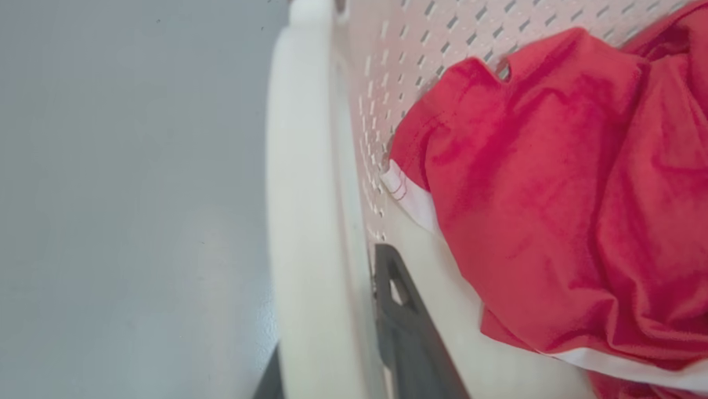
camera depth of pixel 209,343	8.1 inches.
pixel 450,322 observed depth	7.7 inches.
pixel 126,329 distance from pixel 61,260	2.1 inches.
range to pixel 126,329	8.2 inches.
